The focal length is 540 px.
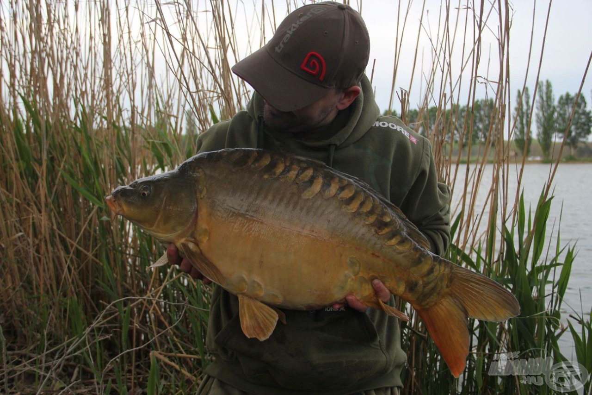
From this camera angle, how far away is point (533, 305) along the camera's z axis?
1941 millimetres

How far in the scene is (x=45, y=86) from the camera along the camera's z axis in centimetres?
265

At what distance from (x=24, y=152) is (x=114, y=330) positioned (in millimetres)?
978

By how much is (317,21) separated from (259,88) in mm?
230

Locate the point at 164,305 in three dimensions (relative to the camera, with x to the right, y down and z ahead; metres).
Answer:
(-0.66, 0.54, 2.71)

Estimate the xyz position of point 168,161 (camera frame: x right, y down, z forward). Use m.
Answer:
(-0.66, -0.19, 2.80)

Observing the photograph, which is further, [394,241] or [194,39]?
[194,39]

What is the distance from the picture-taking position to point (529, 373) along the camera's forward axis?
1960mm

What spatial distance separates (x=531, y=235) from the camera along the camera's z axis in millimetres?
2127

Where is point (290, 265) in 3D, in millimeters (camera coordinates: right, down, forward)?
(-13, 162, 1295)

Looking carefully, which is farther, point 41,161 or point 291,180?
point 41,161

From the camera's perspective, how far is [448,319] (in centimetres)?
137

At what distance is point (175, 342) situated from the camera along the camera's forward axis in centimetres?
261

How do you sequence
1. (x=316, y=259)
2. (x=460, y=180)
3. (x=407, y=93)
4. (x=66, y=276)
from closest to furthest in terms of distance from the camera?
(x=316, y=259) → (x=407, y=93) → (x=66, y=276) → (x=460, y=180)

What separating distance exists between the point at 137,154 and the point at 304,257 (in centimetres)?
184

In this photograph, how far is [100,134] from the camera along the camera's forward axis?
2.80 m

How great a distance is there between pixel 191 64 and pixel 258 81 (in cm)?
125

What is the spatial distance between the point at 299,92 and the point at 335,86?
0.11m

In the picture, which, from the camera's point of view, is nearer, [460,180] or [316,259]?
[316,259]

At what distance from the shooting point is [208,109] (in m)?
2.78

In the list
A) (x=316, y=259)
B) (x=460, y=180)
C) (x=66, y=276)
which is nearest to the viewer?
(x=316, y=259)

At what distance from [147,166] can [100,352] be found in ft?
3.90

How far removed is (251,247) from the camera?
4.27 ft
